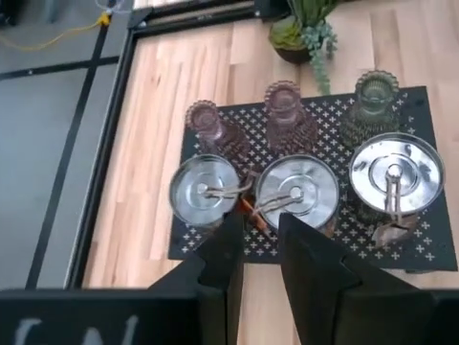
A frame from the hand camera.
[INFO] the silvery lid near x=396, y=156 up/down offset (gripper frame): down 0.9 inches
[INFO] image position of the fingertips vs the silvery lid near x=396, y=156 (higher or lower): lower
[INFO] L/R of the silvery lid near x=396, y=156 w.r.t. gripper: right
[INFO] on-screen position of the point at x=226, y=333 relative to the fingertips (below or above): below
